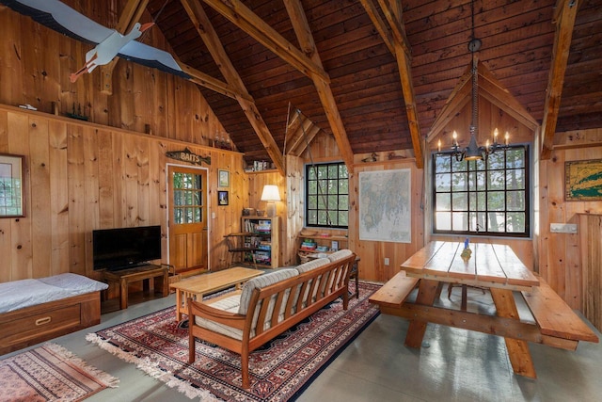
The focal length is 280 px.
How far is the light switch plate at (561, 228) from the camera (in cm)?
382.8
